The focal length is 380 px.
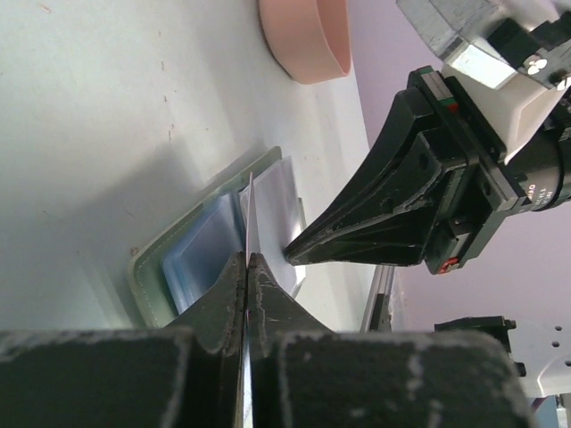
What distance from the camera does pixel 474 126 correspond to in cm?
17.6

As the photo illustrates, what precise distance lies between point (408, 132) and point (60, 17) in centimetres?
14.9

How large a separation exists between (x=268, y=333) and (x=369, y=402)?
0.147ft

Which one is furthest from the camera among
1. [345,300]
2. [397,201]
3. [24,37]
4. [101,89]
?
[345,300]

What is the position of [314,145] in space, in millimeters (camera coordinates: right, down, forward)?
(26, -63, 359)

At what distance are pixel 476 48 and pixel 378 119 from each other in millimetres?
544

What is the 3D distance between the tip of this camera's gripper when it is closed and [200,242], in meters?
0.02

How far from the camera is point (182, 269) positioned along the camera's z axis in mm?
140

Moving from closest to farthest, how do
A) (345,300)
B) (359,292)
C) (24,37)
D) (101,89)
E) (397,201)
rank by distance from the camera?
(24,37), (101,89), (397,201), (345,300), (359,292)

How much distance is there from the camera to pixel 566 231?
65.2 centimetres

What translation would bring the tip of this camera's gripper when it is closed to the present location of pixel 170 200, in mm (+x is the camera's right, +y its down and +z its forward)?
(-35, -24, 13)

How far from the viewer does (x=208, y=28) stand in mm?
206

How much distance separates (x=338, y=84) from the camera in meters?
0.48

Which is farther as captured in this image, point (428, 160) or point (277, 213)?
point (277, 213)

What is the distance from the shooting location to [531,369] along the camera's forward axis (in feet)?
1.26

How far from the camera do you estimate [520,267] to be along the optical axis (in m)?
0.70

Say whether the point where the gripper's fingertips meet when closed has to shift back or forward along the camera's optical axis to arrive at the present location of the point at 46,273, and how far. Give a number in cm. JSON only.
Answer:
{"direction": "back", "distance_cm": 4.2}

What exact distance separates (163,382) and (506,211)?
19.0 cm

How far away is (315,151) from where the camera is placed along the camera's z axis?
0.36 metres

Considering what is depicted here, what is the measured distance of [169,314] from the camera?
14.2cm

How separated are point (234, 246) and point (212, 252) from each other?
0.071 ft

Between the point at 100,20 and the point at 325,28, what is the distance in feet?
0.83

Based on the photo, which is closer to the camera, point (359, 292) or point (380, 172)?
point (380, 172)

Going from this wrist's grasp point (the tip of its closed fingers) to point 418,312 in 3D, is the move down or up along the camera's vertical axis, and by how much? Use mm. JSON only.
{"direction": "down", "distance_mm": 180}

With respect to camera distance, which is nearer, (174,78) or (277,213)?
(174,78)

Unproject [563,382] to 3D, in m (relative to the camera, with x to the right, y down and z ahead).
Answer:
(0.256, 0.156, 0.376)

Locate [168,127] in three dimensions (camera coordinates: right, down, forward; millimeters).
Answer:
(-52, -38, 165)
